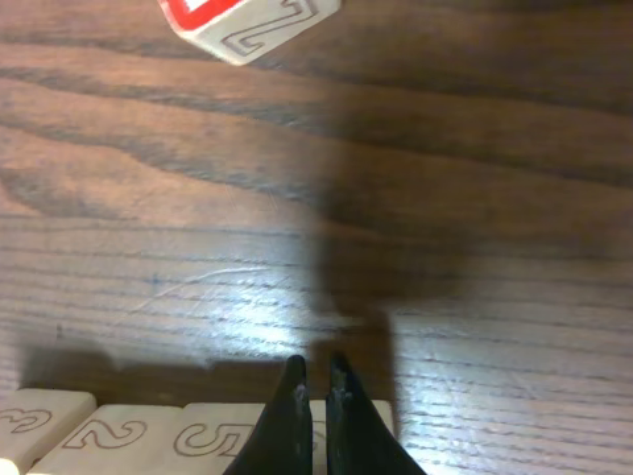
Is the spot at (586, 23) less than 4 centimetres from the camera? no
What's the depth of the spot at (396, 395) in this frame? Tell me briefly. 11.4 centimetres.
Work out how far the spot at (379, 362) is from the camera's viewpoint. Tell me briefly. About 11.3 centimetres.
Guess how far the spot at (56, 160) is from the lens. Tell me briefly. 11.8 centimetres from the camera.
What distance is the spot at (369, 89) from the camera at? Tell me briefly. Close to 10.1 centimetres.
